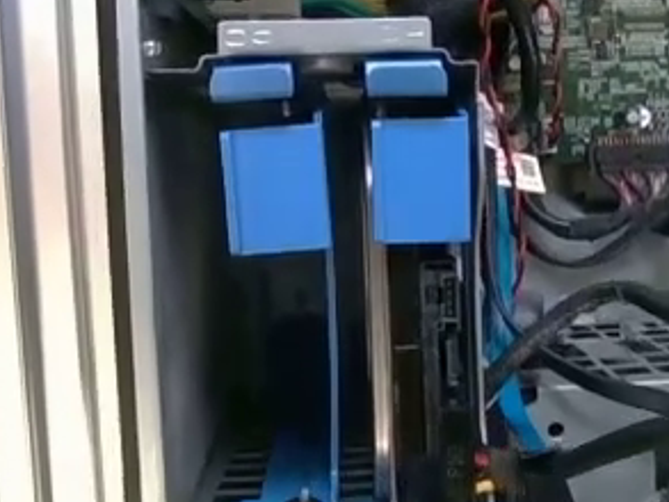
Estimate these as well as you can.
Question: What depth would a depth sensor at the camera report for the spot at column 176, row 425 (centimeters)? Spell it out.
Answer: twenty-two centimetres

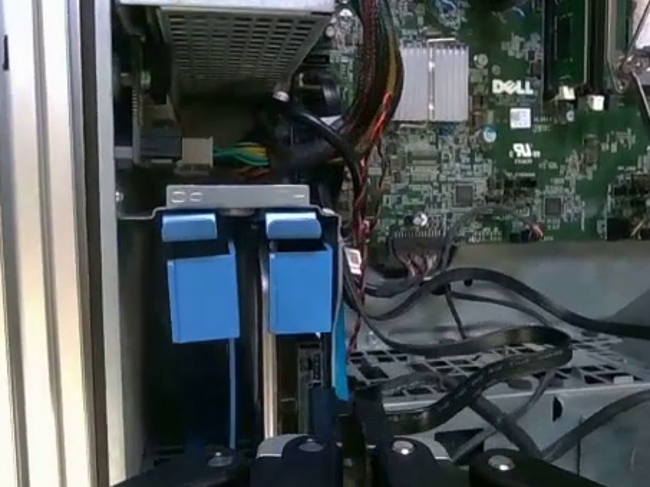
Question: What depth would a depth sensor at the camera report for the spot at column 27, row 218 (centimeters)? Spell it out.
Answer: thirty centimetres

